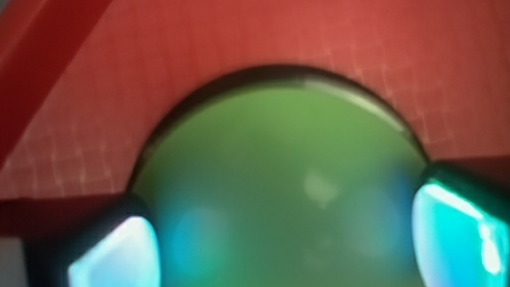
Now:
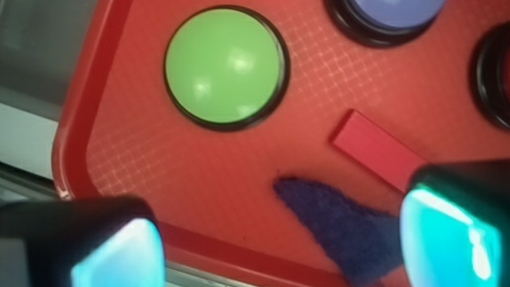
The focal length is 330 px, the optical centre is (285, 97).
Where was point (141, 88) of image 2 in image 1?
[60, 184]
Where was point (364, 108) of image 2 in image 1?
out of view
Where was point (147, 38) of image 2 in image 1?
[104, 74]
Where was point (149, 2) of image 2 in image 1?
out of view
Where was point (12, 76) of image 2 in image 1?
out of view
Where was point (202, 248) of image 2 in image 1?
out of view
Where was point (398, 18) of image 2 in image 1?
out of view
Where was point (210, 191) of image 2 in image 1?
out of view
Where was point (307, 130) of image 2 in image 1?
out of view
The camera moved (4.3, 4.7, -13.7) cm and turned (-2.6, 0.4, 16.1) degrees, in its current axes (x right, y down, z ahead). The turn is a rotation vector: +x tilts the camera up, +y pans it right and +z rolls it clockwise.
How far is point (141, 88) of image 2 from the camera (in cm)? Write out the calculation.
In image 1: (60, 184)
Lens distortion: too large to triangulate
Depth by eye ≈ 23.3 cm
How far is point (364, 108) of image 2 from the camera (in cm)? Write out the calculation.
In image 1: out of view, so can't triangulate
Depth by eye ≈ 24.3 cm
